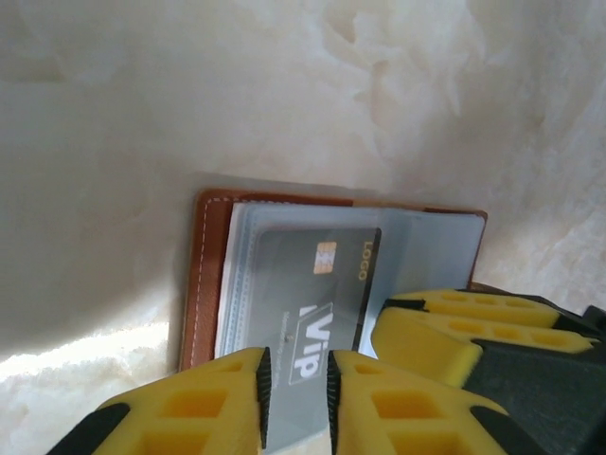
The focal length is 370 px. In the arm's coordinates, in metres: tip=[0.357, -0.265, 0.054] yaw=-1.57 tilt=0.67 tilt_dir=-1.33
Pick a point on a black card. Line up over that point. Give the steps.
Black card: at (312, 274)
Spot straight below the gripper: (245, 320)
Gap right in the image ≈ 0.026 m
Gap up in the image ≈ 0.009 m
Image right, in the arm's axes = (cos(yaw), sin(yaw)) = (cos(-1.57), sin(-1.57)) = (0.001, -1.000)
Image up, in the arm's axes = (-sin(yaw), cos(yaw)) = (1.000, 0.001)
Move = gap right * image right + gap up * image up = 0.026 * (0.001, -1.000) + 0.009 * (1.000, 0.001) = (0.009, -0.026) m
Goal = tip + move = (0.357, -0.265) + (0.009, -0.026) = (0.366, -0.291) m
Length of the move = sqrt(0.009^2 + (-0.026)^2) = 0.028 m
Lined up before moving (within 0.02 m)? 0.028 >= 0.02, so no
